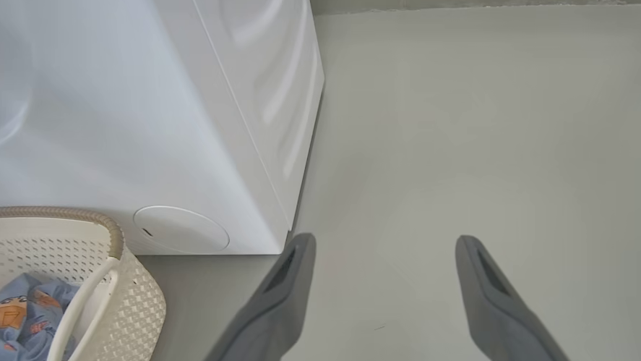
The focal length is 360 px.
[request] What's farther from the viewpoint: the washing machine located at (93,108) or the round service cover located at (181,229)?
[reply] the round service cover
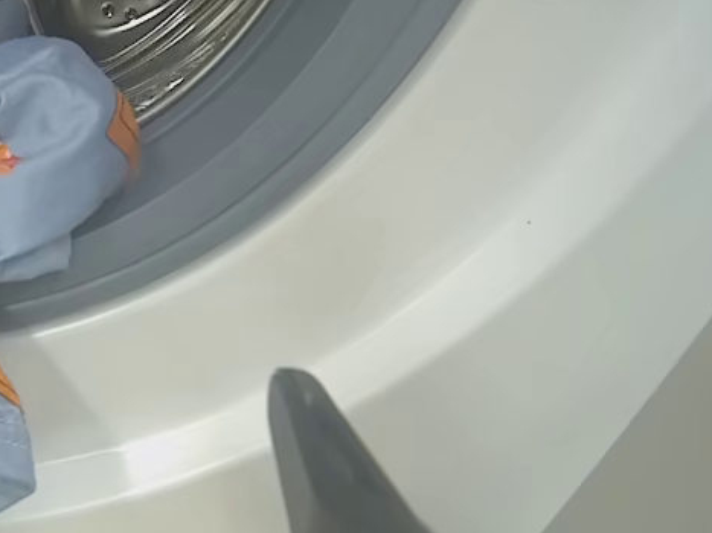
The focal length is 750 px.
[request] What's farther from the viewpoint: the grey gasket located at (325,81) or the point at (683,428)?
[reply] the point at (683,428)
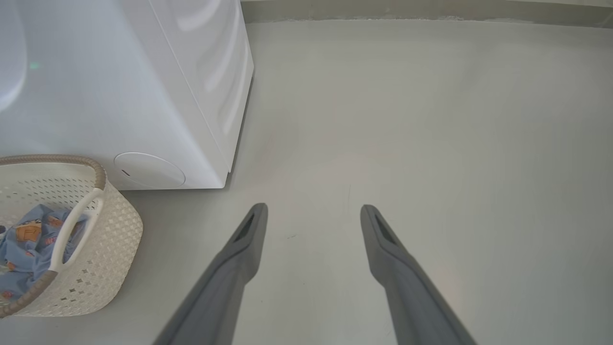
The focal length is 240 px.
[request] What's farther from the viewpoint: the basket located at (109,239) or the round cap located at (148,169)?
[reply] the round cap
